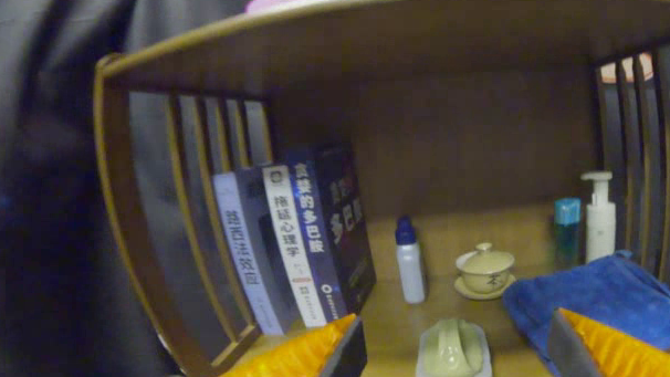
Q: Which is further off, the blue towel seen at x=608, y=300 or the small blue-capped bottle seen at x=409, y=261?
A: small blue-capped bottle
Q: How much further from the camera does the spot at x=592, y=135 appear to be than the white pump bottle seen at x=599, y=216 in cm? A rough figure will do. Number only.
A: 6
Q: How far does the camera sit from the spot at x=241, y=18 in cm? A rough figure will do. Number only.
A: 23
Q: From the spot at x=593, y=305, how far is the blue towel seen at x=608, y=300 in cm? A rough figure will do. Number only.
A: 2
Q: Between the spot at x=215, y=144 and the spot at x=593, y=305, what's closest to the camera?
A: spot at x=593, y=305
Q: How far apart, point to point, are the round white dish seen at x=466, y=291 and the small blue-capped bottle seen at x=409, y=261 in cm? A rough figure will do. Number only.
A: 10
